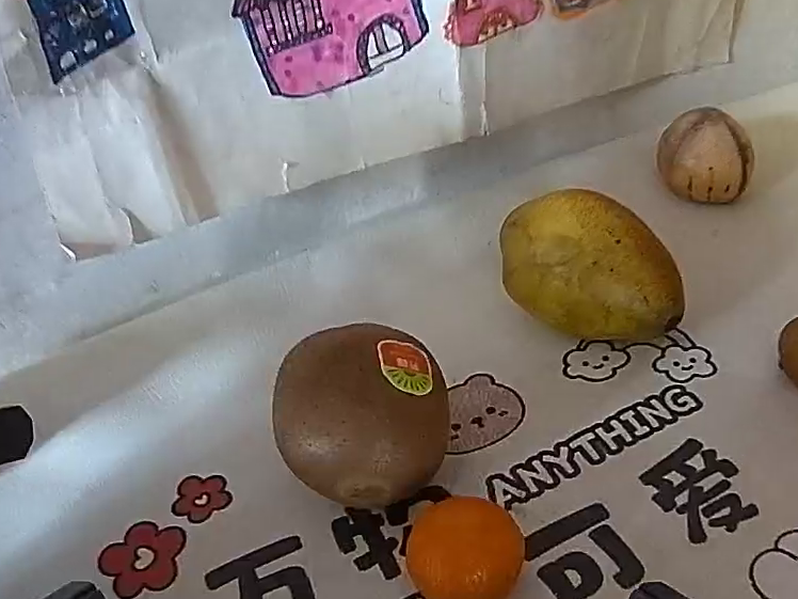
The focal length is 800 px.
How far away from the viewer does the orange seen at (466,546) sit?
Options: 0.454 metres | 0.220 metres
0.220 metres
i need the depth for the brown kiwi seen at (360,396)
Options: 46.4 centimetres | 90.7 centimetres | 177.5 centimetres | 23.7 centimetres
23.7 centimetres
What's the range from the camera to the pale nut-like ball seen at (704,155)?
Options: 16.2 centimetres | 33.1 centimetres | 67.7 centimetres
33.1 centimetres
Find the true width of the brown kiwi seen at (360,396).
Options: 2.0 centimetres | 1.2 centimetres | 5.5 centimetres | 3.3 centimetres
5.5 centimetres
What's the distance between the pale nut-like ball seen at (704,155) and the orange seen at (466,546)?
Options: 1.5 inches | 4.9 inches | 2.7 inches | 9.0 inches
9.0 inches
